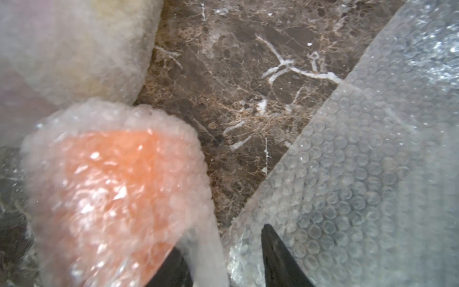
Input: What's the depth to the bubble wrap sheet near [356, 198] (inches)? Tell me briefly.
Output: Roughly 5.1 inches from the viewpoint.
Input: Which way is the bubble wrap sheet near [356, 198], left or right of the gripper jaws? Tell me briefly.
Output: The bubble wrap sheet near [356, 198]? right.
